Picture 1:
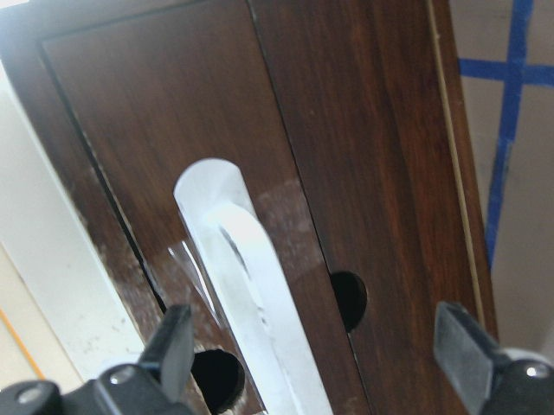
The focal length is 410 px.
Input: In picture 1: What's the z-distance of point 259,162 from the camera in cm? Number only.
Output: 18.1
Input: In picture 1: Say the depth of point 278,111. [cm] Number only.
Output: 18.1
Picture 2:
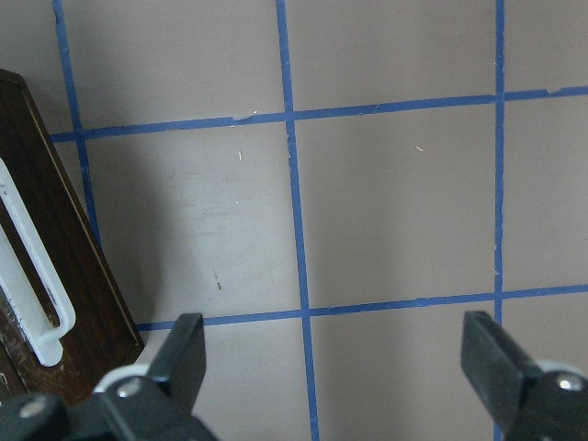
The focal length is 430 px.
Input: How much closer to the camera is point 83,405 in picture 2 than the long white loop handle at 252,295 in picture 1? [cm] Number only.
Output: 5.7
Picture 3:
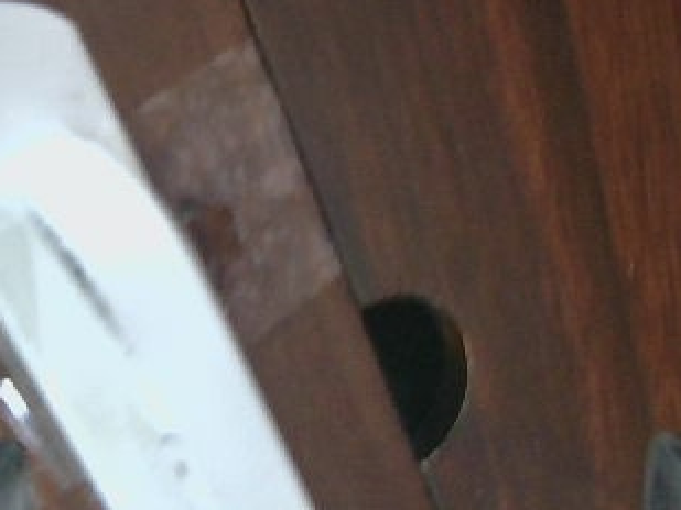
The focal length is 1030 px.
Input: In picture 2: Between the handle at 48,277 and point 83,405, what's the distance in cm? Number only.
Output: 28.2
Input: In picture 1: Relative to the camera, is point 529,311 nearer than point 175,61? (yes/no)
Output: No
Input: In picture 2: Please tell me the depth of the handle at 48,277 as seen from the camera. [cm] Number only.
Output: 33.8
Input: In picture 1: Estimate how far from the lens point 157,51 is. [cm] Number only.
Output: 15.5
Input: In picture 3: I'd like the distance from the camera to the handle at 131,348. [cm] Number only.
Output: 12.7
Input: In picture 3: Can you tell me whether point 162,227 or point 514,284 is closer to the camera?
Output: point 162,227
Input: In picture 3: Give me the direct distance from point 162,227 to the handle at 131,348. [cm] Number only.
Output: 1.6
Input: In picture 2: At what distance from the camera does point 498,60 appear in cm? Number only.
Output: 47.1
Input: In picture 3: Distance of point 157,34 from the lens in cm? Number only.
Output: 15.5
